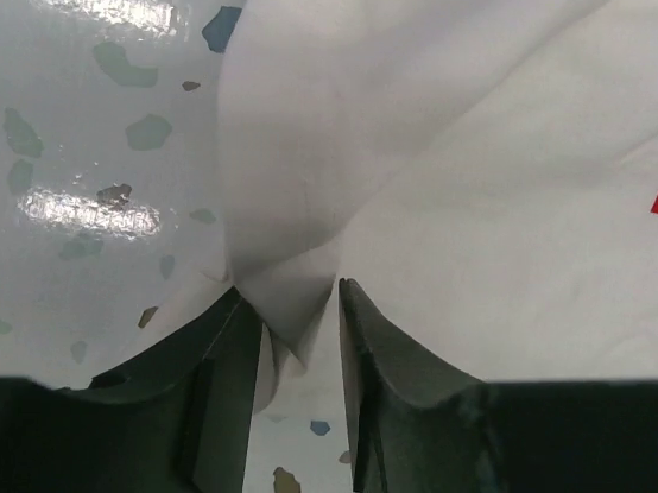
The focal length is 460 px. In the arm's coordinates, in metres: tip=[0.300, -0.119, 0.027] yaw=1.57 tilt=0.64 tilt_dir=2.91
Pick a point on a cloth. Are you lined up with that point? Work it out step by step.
Cloth: pixel (457, 103)
Spot straight below the gripper: (294, 275)
Gap right in the image ~ 0.051 m
Gap up in the image ~ 0.058 m
Image right, in the arm's axes = (cos(yaw), sin(yaw)) = (cos(1.57), sin(1.57)) = (0.001, 1.000)
Image up, in the arm's axes = (-sin(yaw), cos(yaw)) = (-1.000, 0.001)
Move = gap right * image right + gap up * image up = 0.051 * (0.001, 1.000) + 0.058 * (-1.000, 0.001) = (-0.058, 0.051) m
Goal = tip + move = (0.300, -0.119) + (-0.058, 0.051) = (0.242, -0.068) m
Distance to move = sqrt((-0.058)**2 + 0.051**2) = 0.077 m
Lined up (within 0.02 m)? 0.077 >= 0.02, so no
